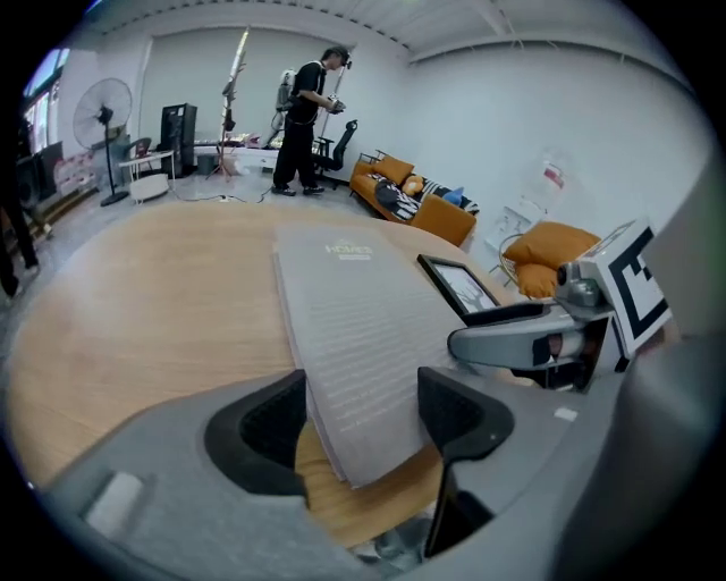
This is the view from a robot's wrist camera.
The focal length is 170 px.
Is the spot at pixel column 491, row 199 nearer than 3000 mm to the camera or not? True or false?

True

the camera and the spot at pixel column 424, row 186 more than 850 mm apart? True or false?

True

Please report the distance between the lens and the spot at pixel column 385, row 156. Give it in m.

~2.56 m

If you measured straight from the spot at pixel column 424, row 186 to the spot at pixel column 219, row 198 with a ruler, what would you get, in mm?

~2527 mm

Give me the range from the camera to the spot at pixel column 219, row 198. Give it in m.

~1.37 m

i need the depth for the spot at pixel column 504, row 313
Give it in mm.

~166 mm

